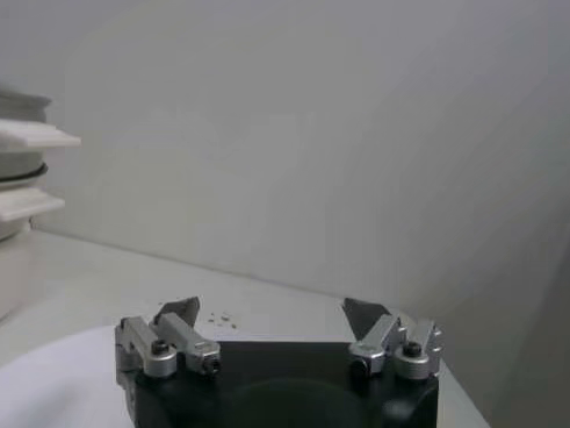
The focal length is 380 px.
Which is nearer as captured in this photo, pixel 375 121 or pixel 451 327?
pixel 375 121

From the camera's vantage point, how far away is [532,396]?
65.7cm

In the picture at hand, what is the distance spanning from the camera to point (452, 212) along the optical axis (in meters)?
0.595

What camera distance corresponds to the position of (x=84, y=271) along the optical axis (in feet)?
1.637

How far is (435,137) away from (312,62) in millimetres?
211

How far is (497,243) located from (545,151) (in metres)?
0.147

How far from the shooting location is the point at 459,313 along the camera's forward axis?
629 millimetres

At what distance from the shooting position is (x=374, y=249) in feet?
2.000

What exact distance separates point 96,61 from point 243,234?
34.9cm

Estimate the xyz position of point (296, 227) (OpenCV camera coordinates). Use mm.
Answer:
(16, 21, 604)

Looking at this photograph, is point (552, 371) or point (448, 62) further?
point (552, 371)

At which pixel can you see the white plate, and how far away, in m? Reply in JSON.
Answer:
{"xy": [31, 384], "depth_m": 0.266}

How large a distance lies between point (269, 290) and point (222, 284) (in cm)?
7.4

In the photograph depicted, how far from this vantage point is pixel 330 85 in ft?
1.843

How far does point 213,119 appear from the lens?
574 millimetres

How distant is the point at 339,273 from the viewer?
619 mm

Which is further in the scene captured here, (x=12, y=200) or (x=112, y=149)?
(x=112, y=149)

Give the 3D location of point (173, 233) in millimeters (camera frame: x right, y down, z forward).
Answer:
(-184, 31, 610)
